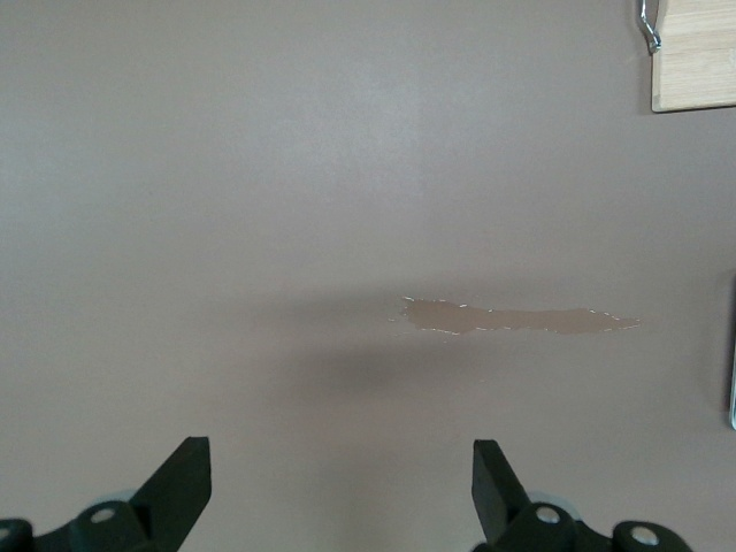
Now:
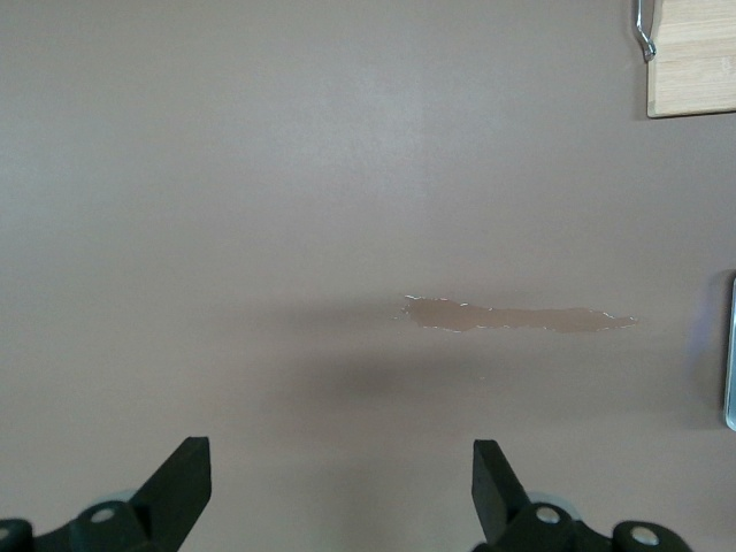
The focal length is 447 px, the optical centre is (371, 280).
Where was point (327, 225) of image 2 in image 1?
[321, 226]
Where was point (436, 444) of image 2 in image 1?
[435, 448]
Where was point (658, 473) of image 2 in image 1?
[662, 476]
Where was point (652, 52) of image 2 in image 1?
[657, 44]
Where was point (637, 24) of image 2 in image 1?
[642, 15]
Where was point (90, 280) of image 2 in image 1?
[79, 283]
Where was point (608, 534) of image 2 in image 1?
on the gripper
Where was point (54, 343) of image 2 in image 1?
[43, 348]
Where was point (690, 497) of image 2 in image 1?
[694, 500]
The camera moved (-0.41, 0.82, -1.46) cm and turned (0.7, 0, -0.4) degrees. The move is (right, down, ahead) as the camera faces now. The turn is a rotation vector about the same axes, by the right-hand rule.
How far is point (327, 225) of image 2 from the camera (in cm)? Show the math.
Same point in image 1: (321, 226)
Lens distortion: small
Without the rotation = (321, 226) rotated by (-0.7, 0, 0.4) degrees = (321, 231)
Disparity in x = 321 − 327 = -6 px, too small to triangulate
Depth ≈ 53.8 cm
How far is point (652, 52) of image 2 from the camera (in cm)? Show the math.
Same point in image 1: (657, 44)
Lens distortion: small
Without the rotation = (657, 44) rotated by (-0.7, 0, 0.4) degrees = (657, 53)
Disparity in x = 657 − 652 = 5 px, too small to triangulate
Depth ≈ 49.0 cm
